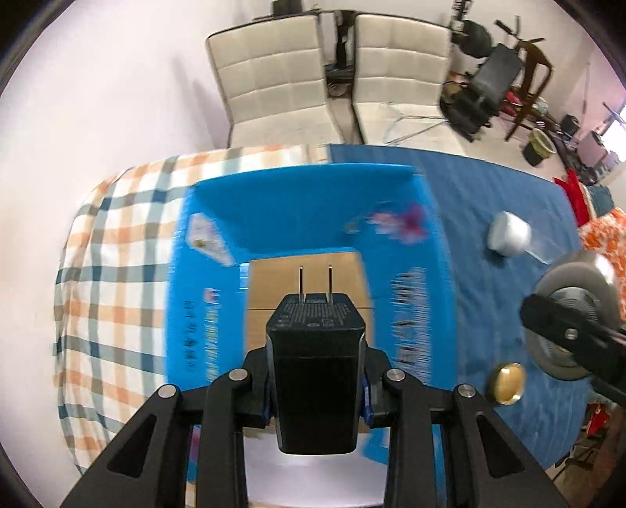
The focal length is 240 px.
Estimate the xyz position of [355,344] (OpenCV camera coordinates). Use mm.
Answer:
(13, 24, 72)

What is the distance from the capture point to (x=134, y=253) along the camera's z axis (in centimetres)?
32.5

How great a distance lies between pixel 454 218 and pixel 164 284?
17.75 inches

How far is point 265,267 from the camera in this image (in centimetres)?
30.3

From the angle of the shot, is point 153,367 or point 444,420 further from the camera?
point 153,367

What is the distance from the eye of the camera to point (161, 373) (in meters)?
0.274

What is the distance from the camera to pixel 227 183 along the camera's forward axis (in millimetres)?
226

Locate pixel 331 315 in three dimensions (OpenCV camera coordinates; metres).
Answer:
(0.007, 0.018, 0.089)

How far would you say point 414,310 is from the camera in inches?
8.57

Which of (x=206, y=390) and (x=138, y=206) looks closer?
(x=206, y=390)

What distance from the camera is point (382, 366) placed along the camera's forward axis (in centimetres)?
8.4

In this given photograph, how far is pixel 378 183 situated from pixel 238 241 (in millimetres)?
178

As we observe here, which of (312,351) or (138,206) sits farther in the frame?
(138,206)

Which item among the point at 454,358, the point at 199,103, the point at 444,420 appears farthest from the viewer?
the point at 199,103

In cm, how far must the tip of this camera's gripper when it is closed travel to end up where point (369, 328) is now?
16.5

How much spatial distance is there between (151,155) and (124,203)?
1.094 feet

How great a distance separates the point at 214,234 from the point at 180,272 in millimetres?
66

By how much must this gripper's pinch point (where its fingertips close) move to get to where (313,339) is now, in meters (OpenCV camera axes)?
(0.000, -0.012, -0.059)

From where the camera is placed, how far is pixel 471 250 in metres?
0.300

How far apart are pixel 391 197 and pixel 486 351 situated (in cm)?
25.0

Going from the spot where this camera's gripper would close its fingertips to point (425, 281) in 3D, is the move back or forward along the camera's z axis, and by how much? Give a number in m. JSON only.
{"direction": "forward", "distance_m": 0.075}

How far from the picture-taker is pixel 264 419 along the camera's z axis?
2.44 inches

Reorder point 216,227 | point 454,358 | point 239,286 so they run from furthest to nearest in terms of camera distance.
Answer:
point 239,286
point 216,227
point 454,358

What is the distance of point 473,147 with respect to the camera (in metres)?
1.238

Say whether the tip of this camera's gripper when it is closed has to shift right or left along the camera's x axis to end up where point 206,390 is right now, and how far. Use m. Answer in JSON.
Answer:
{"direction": "left", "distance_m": 0.037}

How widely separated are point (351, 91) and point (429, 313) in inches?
36.69

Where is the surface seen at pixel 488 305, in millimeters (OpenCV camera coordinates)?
(252, 57, 276)
